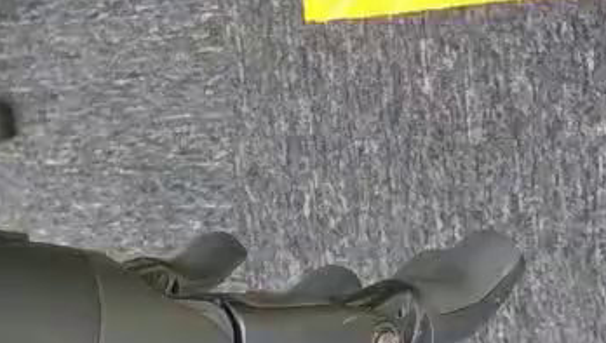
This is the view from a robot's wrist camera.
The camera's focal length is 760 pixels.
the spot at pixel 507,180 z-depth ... 661 mm
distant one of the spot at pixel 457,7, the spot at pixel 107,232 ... the spot at pixel 107,232
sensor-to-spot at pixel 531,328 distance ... 664 mm
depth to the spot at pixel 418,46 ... 691 mm
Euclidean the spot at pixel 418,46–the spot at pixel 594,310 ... 279 mm
